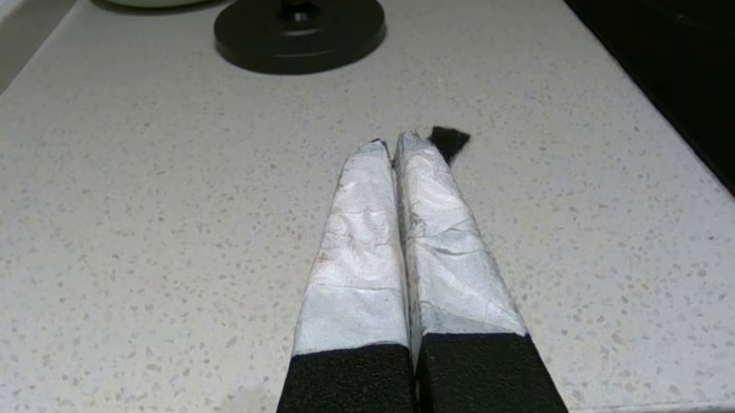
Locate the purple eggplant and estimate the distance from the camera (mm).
No purple eggplant visible

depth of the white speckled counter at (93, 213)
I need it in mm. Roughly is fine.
288 millimetres

